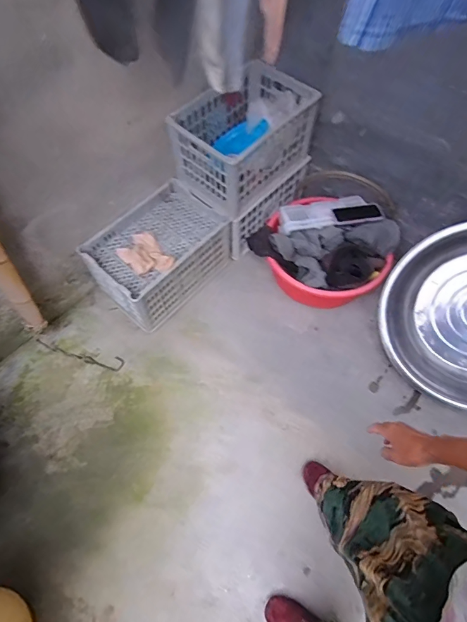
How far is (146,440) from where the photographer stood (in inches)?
46.95

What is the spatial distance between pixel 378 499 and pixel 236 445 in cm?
64.1

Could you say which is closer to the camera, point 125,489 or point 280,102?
point 125,489

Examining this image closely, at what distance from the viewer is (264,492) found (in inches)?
43.54

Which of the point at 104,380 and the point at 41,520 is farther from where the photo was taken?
the point at 104,380

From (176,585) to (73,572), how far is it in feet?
0.92

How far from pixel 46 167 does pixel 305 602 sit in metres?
1.36

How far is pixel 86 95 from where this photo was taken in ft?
3.16

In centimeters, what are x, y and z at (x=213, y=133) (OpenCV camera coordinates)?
(-7.1, -63.5, 133.8)

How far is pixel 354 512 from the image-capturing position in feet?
1.88

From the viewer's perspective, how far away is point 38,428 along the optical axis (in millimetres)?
1186

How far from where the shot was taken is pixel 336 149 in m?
1.32

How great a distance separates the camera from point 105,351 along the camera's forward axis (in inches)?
52.02

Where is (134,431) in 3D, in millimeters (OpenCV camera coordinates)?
(-318, 386, 1200)

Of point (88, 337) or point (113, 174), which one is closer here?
point (113, 174)

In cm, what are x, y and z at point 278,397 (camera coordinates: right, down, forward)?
(15.3, 29.2, 126.7)

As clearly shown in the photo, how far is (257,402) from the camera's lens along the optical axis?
1.25 m

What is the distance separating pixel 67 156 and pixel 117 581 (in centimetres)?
118.0

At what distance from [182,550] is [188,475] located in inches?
7.85

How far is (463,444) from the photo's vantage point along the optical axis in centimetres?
49.8

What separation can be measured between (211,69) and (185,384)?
92.4 cm
